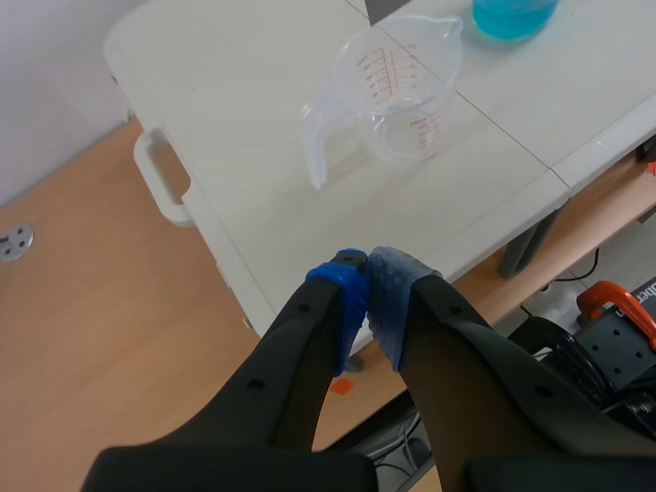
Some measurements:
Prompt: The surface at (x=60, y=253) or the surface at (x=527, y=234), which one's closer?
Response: Looks like the surface at (x=527, y=234).

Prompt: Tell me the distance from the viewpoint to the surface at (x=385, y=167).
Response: Maybe 36.3 cm.

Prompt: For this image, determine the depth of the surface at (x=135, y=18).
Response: It's about 53.0 cm away.

